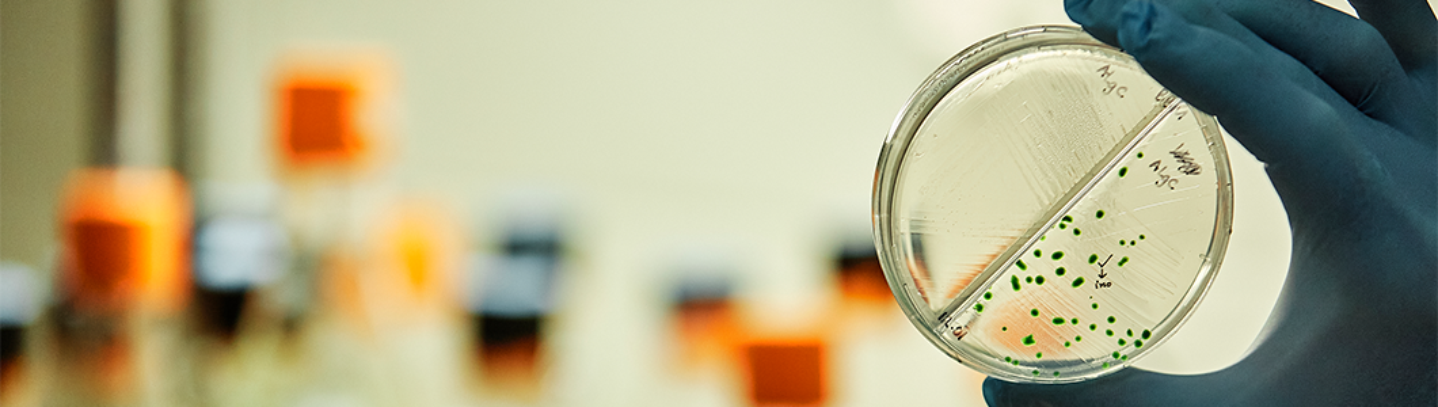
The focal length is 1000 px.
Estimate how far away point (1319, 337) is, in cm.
28.4
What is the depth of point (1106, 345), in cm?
25.6
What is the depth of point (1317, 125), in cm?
25.4
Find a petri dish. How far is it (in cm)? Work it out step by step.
Location: (1049, 208)
Edge pixels: (877, 185), (1227, 231)
Span in pixels = √((1227 − 877)² + (231 − 185)²) = 353 px
True span ≈ 9.1 cm
Depth = focal length × true span ÷ span in pixels = 1000 × 9.1 ÷ 353 = 25.8 cm
